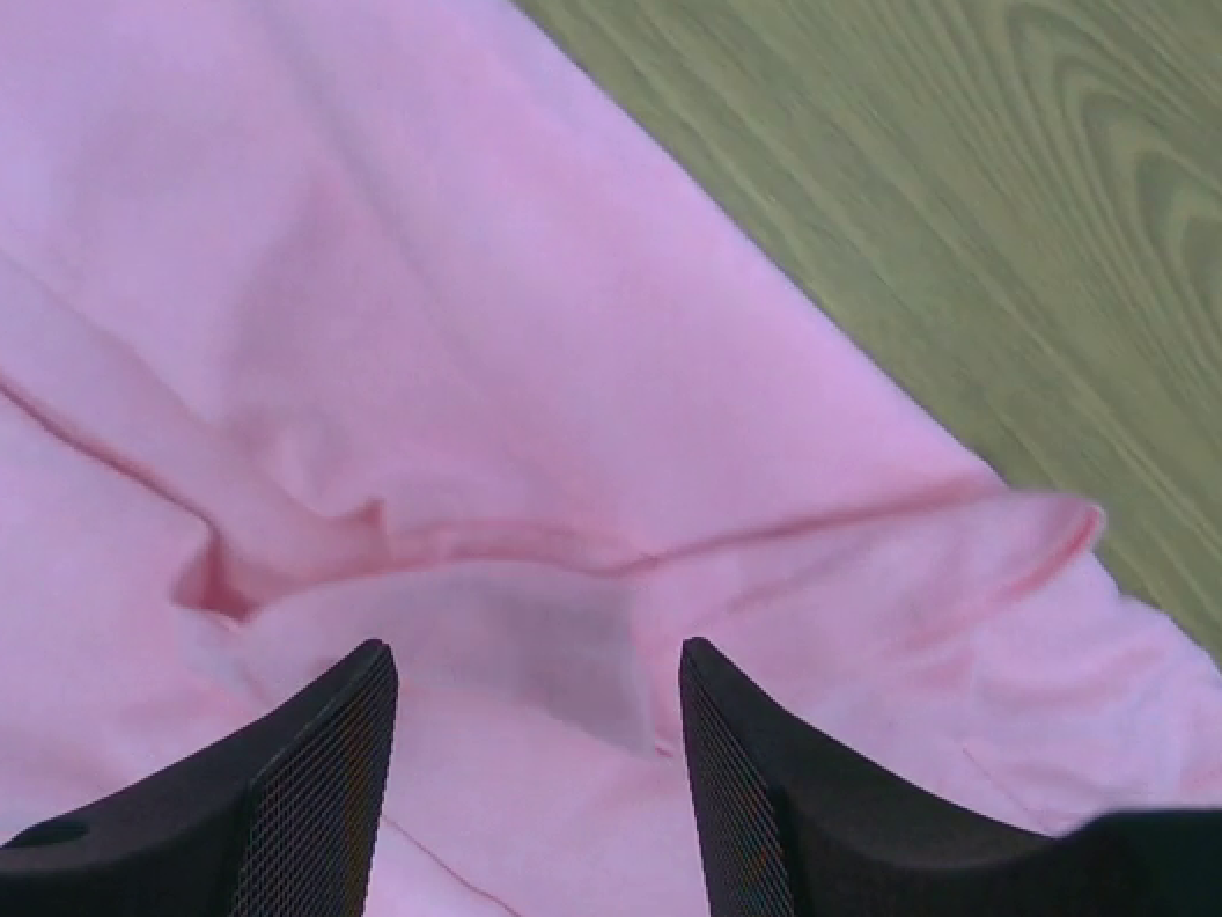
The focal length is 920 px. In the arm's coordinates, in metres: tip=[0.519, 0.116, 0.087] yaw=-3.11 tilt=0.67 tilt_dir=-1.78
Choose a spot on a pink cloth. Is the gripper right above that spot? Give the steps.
Pink cloth: pixel (276, 325)
Where the gripper would land: (494, 565)
Gap right in the image ~ -0.042 m
Gap up in the image ~ 0.054 m
Image right, in the arm's axes = (cos(yaw), sin(yaw)) = (cos(-3.11), sin(-3.11)) = (-1.000, -0.032)
Image up, in the arm's axes = (-sin(yaw), cos(yaw)) = (0.032, -1.000)
Move = gap right * image right + gap up * image up = -0.042 * (-1.000, -0.032) + 0.054 * (0.032, -1.000) = (0.044, -0.053) m
Target = tip + move = (0.519, 0.116) + (0.044, -0.053) = (0.563, 0.063) m
Length of the move = sqrt(0.044**2 + (-0.053)**2) = 0.069 m
Lined up (within 0.02 m)? 0.069 >= 0.02, so no
